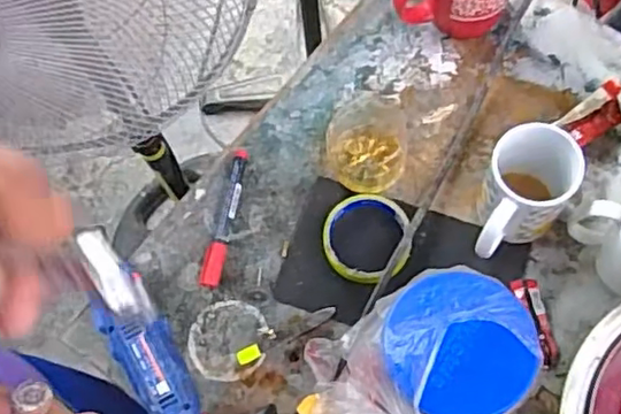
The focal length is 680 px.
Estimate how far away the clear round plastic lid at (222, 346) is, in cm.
65.8
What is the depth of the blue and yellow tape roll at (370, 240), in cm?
66.9
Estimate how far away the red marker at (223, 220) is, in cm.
68.5
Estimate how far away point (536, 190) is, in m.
0.59
